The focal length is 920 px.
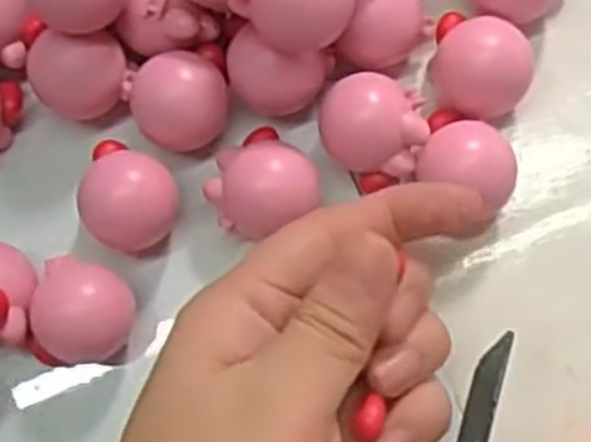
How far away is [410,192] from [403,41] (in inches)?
2.34

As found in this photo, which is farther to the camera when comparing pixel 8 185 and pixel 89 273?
pixel 8 185

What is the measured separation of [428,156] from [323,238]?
0.048 meters

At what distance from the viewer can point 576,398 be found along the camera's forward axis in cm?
27.1

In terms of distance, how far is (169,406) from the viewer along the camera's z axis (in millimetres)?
213

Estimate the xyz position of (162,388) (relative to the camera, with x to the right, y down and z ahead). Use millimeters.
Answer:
(-31, 40, 218)

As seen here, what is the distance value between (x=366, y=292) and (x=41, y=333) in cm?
9.9

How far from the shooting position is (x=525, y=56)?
0.271 meters

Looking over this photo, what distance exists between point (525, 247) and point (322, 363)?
0.090m

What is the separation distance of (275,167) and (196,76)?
36mm

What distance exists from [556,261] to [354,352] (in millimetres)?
87

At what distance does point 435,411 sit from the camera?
245 mm

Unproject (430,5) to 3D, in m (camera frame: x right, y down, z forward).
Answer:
(0.043, -0.069, 0.295)

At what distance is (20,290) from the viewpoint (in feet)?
0.878

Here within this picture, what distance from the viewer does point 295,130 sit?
0.946 feet

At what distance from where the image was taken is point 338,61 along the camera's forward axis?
28.2cm

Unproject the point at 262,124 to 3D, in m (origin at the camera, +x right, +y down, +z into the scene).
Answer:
(-0.010, -0.030, 0.286)

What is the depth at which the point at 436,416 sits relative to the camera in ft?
0.804

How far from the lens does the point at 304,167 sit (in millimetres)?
271
